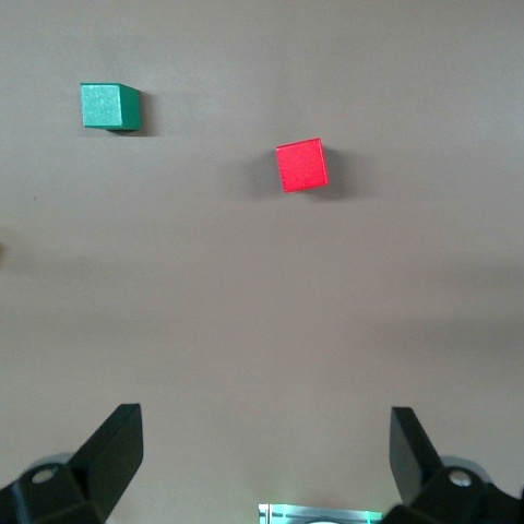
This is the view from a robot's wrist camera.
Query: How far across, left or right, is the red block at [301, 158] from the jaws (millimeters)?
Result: 17 mm to the right, more or less.
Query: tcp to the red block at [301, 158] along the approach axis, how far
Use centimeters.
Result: Still 31.2 cm.
